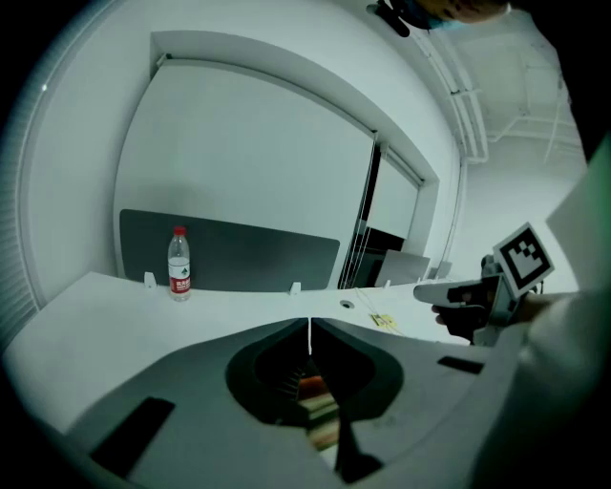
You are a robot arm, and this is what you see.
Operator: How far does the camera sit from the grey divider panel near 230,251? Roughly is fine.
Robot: Approximately 0.43 meters.
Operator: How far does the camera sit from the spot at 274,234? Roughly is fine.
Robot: Approximately 0.47 meters.
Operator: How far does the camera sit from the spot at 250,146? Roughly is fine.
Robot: Approximately 0.51 meters.
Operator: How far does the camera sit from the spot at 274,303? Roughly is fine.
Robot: Approximately 0.48 meters.
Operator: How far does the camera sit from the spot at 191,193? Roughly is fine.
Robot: Approximately 0.46 meters.
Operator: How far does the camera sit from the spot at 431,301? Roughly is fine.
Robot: Approximately 0.15 meters.
